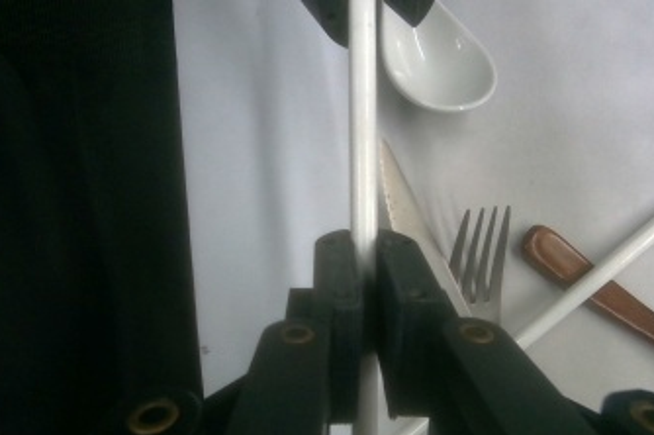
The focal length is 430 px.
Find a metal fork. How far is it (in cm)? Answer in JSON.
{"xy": [482, 294], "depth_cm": 17.0}
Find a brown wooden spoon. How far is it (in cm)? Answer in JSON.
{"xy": [557, 259], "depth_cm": 17.0}
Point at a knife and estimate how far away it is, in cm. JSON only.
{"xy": [402, 210], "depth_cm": 15.7}
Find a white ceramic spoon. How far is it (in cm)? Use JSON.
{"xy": [435, 57], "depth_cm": 17.7}
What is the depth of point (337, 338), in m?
0.071
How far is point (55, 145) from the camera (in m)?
0.203
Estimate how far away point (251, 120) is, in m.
0.174
